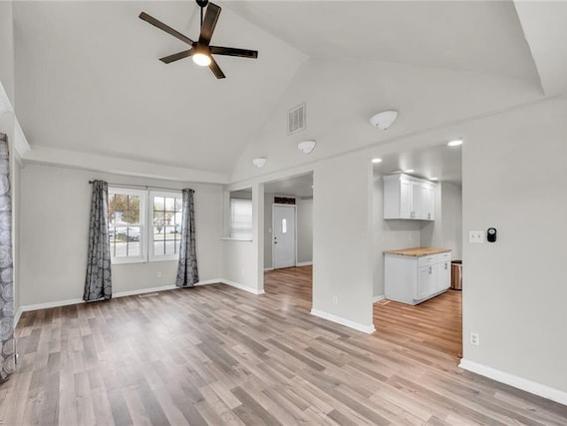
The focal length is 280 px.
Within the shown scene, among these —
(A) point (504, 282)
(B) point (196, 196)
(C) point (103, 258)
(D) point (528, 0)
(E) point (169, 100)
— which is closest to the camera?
(D) point (528, 0)

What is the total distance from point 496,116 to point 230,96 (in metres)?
3.47

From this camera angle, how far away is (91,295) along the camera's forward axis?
4.88 meters

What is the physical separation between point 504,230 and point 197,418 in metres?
2.83

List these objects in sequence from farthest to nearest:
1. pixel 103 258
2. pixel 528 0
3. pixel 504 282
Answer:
pixel 103 258 → pixel 504 282 → pixel 528 0

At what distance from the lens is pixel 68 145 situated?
4.47m

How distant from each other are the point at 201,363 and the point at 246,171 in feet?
12.3

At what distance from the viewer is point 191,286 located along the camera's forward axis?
5.99m

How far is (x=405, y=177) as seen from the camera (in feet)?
16.3

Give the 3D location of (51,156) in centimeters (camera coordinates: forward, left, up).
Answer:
(442, 361, 88)

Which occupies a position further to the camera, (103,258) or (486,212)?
(103,258)

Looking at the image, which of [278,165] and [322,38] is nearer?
[322,38]

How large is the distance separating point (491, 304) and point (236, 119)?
14.3 feet

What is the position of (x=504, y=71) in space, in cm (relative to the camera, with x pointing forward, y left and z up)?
(226, -179, 115)

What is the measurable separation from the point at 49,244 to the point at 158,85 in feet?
10.5

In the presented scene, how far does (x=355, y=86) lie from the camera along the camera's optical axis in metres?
3.46

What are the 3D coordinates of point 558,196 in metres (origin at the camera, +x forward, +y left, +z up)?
(2.12, -2.10, 0.13)

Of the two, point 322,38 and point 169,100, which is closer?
point 322,38

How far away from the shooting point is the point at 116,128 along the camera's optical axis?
4.40 meters

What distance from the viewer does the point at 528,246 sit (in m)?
2.24

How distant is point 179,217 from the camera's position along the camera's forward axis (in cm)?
610

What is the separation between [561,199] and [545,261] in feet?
1.62

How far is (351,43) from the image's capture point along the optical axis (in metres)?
2.87
